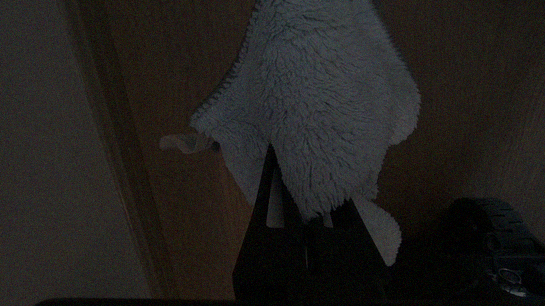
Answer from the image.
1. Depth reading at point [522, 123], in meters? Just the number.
0.447
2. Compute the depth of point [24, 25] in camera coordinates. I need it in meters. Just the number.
0.305
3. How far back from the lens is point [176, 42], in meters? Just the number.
0.416
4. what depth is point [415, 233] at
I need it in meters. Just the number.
0.529
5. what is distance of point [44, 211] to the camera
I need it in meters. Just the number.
0.330
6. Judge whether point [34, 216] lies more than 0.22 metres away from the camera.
Yes
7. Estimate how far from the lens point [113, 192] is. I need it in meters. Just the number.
0.449
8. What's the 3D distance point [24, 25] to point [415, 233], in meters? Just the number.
0.662
